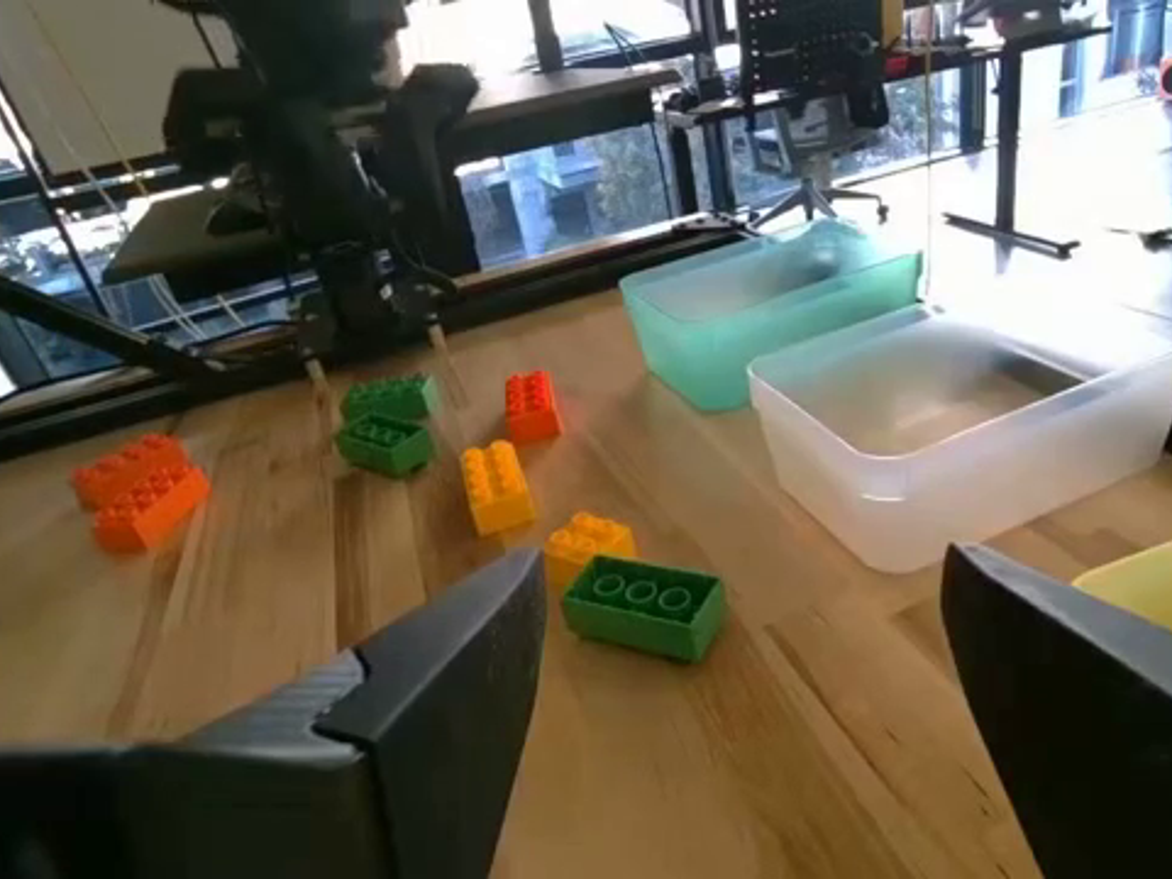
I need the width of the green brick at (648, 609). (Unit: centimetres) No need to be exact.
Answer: The breadth of the green brick at (648, 609) is about 4 cm.
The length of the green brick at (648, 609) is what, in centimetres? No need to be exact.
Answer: The span of the green brick at (648, 609) along its longest direction is 7 cm.
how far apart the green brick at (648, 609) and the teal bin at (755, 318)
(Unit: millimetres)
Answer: Measured in 3D, the distance from the green brick at (648, 609) to the teal bin at (755, 318) is 225 mm.
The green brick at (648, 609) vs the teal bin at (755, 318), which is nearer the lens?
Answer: Of the two, the green brick at (648, 609) and the teal bin at (755, 318), the one nearest the camera is the green brick.
